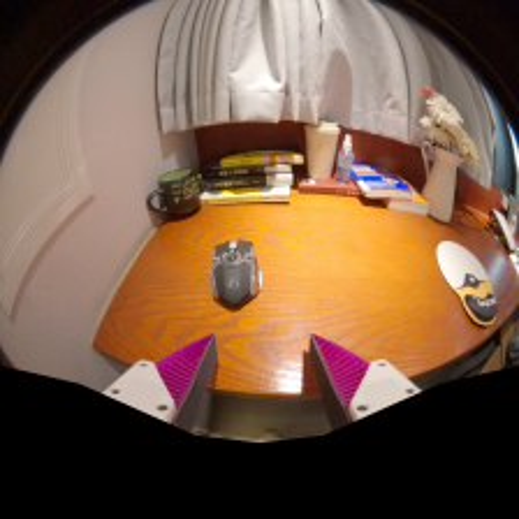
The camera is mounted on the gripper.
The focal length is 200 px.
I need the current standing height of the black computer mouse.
1.4 inches
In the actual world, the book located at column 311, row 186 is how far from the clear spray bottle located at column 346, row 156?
4.9 inches
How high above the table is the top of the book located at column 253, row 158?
3.8 inches
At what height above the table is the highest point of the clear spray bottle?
5.8 inches
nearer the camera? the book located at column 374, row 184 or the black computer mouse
The black computer mouse
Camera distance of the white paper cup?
16.3 inches
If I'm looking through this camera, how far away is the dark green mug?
15.1 inches
